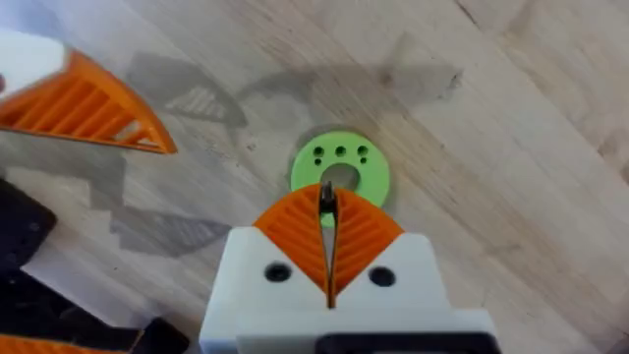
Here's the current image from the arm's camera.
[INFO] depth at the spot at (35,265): 13.9 inches
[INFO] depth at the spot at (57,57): 5.8 inches
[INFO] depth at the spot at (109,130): 6.4 inches
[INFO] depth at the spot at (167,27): 11.8 inches
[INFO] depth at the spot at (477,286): 14.9 inches
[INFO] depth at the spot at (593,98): 13.0 inches
